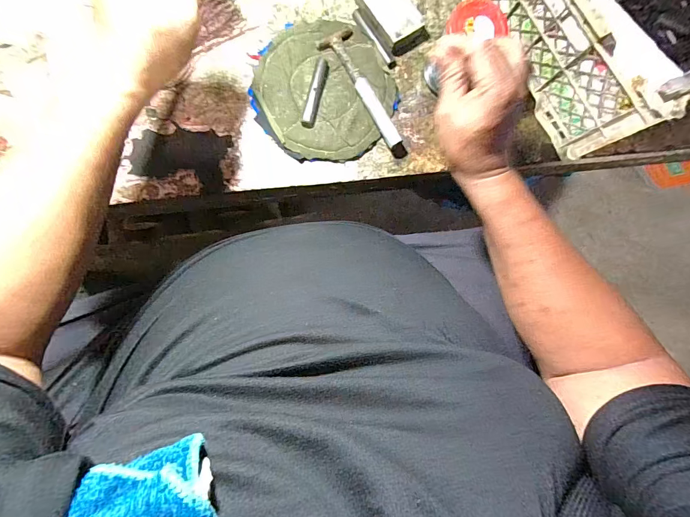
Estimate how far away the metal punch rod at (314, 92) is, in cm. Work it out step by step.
Edge pixels: (324, 58), (306, 128)
Physical size across the view ~ 9.0 cm
Size in the image = sqrt((324 - 306)**2 + (128 - 58)**2) = 72 px
Focal length ~ 350 px
Depth = focal length * physical size / size in the image = 350 * 9.0 / 72 = 43.8 cm
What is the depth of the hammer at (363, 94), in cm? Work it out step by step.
Edge pixels: (327, 37), (407, 153)
Physical size across the view ~ 17.5 cm
Size in the image = sqrt((407 - 327)**2 + (153 - 37)**2) = 141 px
Depth = focal length * physical size / size in the image = 350 * 17.5 / 141 = 43.4 cm
